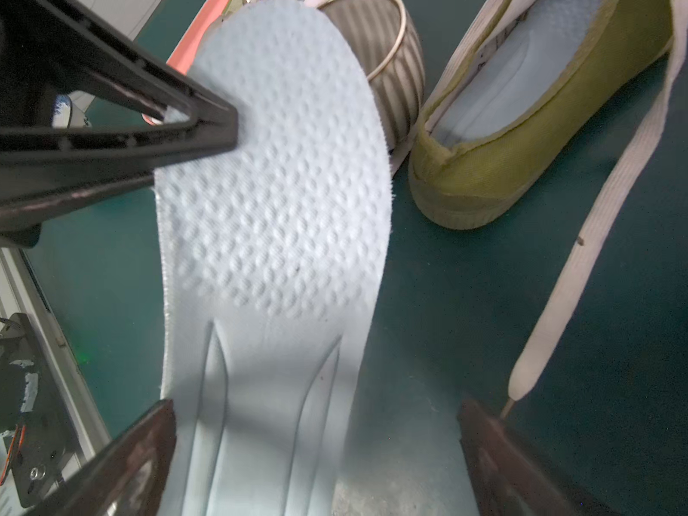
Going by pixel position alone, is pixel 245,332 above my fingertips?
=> Yes.
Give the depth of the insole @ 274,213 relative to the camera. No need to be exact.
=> ~10 centimetres.
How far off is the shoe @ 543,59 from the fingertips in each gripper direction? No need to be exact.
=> Right by 14 centimetres, up by 11 centimetres, forward by 15 centimetres.
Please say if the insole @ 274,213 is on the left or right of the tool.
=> Left.
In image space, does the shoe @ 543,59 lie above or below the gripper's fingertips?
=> The shoe @ 543,59 appears above the gripper's fingertips in the picture.
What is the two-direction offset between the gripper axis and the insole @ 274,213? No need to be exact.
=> Left by 1 centimetre, up by 5 centimetres.
